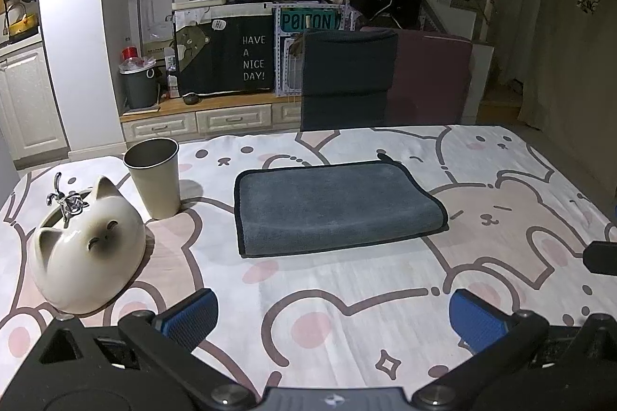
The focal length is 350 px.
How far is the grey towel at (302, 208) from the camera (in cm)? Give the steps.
True span ≈ 30.2 cm
Edges: (234, 217), (429, 193)
Span in the image = sqrt((429 - 234)^2 + (217 - 193)^2) = 196 px
Depth = focal length * true span / span in the image = 350 * 30.2 / 196 = 53.9 cm
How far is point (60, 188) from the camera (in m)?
0.526
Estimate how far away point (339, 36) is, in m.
1.158
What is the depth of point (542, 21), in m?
2.323
